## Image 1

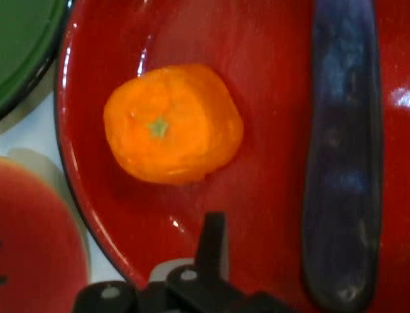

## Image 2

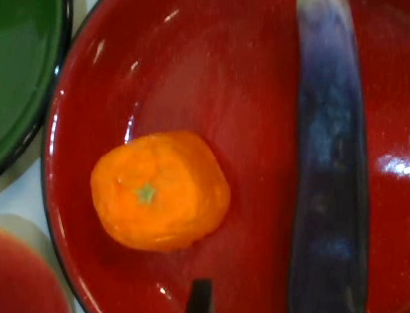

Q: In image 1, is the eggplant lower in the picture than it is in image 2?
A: no
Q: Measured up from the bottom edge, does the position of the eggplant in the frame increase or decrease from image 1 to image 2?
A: decrease
